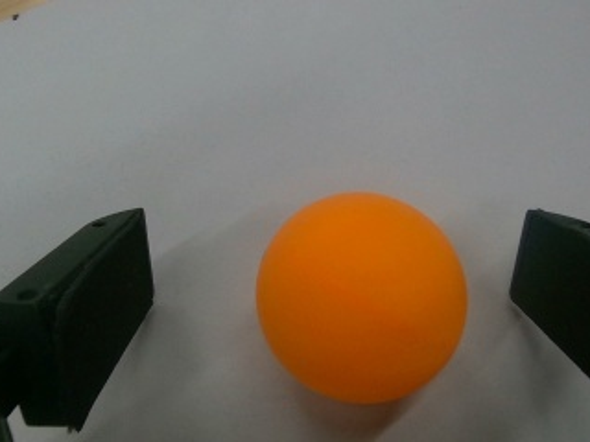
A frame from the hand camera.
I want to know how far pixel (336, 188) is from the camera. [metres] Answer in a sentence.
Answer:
From the viewpoint of this photo, pixel (336, 188) is 0.116 metres away.
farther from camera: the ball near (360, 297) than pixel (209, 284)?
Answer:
no
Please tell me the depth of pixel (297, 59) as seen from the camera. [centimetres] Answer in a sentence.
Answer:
Seen from the camera, pixel (297, 59) lies at a depth of 13.9 centimetres.
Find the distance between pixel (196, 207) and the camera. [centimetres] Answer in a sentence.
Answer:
Pixel (196, 207) appears at a camera distance of 11.3 centimetres.
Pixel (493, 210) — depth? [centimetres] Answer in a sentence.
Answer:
In camera coordinates, pixel (493, 210) has a depth of 11.2 centimetres.
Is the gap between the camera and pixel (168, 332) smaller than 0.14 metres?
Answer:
yes
